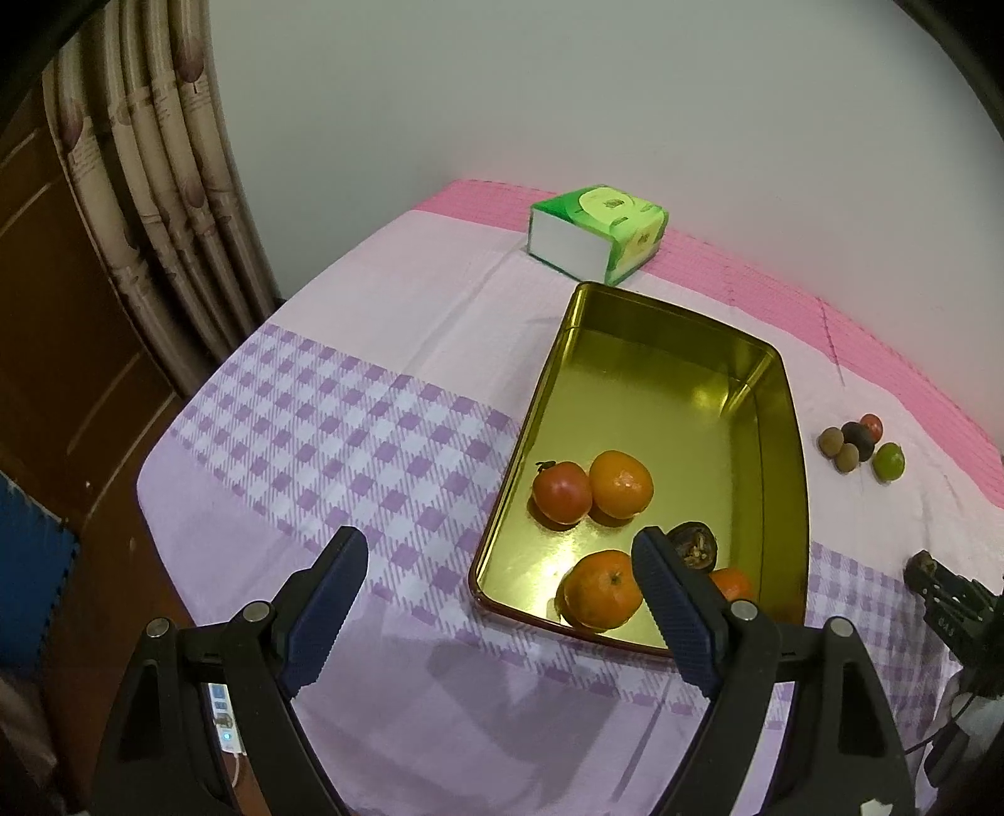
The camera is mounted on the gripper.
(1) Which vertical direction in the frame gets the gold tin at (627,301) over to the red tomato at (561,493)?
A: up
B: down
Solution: B
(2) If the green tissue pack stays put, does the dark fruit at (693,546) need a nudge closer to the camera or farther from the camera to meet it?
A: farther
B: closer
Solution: A
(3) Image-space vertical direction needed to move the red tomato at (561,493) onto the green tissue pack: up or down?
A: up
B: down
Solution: A
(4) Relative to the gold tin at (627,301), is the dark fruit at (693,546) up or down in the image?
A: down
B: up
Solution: A
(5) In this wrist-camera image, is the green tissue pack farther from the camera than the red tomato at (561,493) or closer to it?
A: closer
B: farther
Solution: B
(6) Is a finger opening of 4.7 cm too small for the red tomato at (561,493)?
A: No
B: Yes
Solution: A
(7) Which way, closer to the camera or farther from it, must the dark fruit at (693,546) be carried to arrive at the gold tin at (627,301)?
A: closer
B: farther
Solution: B
